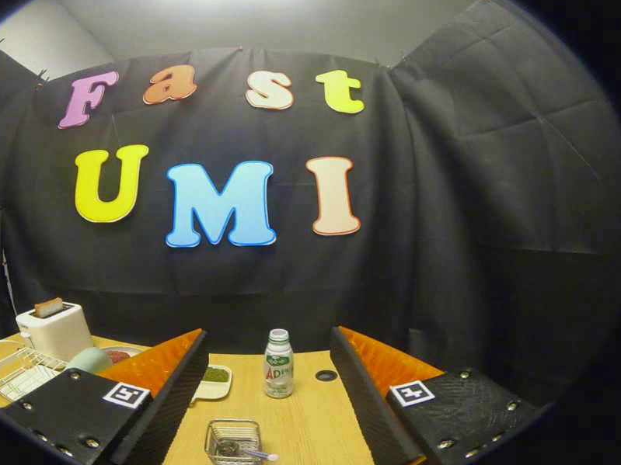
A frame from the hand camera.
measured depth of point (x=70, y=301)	562 millimetres.
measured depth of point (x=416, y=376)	88 millimetres.
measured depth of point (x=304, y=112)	828 millimetres.
